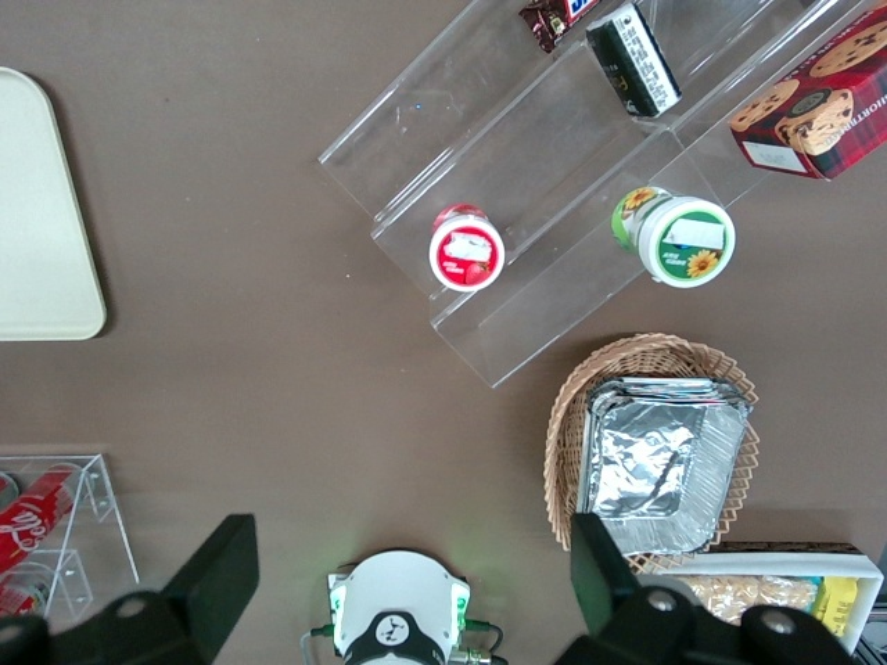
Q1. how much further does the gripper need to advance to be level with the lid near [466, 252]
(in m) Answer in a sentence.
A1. The gripper's remaining advance to be level with the lid near [466, 252] is 0.247 m.

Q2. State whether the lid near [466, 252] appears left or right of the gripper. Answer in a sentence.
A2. Aligning the TCP with the lid near [466, 252] requires a shift to the right.

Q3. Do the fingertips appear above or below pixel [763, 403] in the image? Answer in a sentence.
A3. The fingertips appear below pixel [763, 403] in the image.

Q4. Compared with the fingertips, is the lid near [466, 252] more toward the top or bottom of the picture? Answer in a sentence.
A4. The lid near [466, 252] is closer to the top edge than the fingertips.

